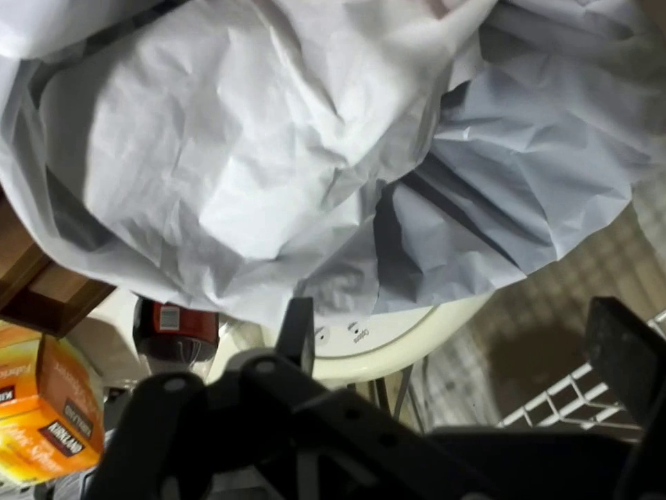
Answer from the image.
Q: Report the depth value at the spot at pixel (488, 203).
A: Approximately 0.331 m.
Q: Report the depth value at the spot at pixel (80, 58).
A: Approximately 0.188 m.
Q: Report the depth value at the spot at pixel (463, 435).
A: Approximately 0.095 m.
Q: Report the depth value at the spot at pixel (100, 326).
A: Approximately 0.670 m.
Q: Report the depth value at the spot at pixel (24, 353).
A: Approximately 0.573 m.
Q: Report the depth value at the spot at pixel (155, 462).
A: Approximately 0.087 m.
